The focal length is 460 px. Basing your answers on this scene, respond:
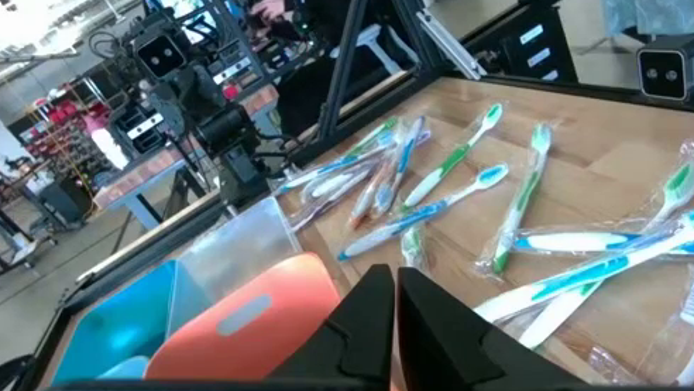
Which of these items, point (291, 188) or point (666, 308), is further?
point (291, 188)

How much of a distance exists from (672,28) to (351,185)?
7.338ft

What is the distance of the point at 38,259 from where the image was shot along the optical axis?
4.642 meters

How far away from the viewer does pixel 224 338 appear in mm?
343

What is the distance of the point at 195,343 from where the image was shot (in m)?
0.337

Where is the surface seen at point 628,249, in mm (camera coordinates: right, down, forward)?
(173, 33, 275)

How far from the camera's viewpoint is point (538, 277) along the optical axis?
31.1cm

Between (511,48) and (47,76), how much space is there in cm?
446.6

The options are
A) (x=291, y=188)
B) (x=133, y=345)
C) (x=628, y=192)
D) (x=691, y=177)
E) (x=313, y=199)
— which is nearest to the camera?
(x=691, y=177)

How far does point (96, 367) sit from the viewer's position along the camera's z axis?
0.471 meters

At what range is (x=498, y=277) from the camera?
0.330m

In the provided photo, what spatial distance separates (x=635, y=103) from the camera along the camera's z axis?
1.404 ft

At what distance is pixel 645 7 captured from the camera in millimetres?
2142

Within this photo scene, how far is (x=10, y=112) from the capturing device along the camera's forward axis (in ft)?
13.466

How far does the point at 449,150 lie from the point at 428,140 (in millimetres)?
59

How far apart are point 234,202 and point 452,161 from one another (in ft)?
1.260

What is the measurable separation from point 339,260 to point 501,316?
0.204 m

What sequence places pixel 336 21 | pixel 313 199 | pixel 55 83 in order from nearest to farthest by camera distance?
pixel 313 199
pixel 336 21
pixel 55 83

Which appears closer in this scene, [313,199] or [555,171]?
[555,171]

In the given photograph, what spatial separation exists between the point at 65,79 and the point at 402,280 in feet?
15.926

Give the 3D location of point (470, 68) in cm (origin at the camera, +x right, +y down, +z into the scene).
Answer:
(18.9, -19.3, 70.3)

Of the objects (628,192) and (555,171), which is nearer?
(628,192)

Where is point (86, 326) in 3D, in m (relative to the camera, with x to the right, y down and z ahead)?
(-0.287, 0.145, 0.499)
